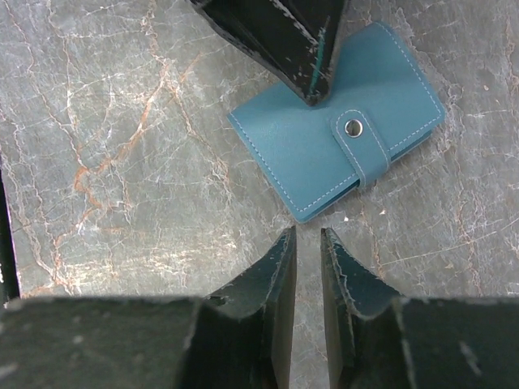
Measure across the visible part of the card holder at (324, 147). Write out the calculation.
Actual span ≈ 10.4 cm
Edges: (263, 171), (421, 71)
Span in the image = √((421 - 263)² + (171 - 71)²) = 187 px
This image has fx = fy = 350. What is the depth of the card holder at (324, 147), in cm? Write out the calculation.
Distance from the camera = focal length × actual span / span in the image = 350 × 10.4 / 187 = 19.5 cm
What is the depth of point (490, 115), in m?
0.233
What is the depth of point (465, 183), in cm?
23.1
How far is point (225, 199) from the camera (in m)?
0.212
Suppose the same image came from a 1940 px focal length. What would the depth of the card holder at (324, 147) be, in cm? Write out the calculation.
Distance from the camera = focal length × actual span / span in the image = 1940 × 10.4 / 187 = 107.9 cm
